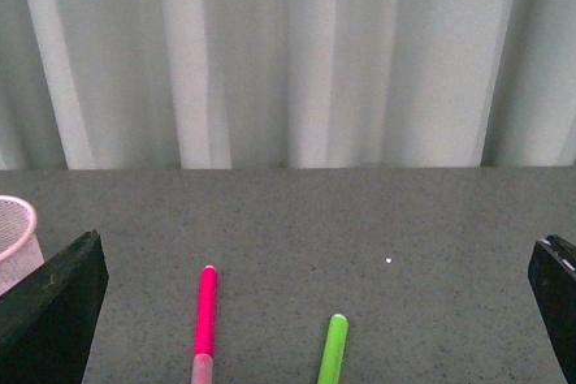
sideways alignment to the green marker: 48 mm right
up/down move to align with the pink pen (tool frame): 276 mm down
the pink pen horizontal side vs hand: Left
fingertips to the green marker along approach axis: 205 mm
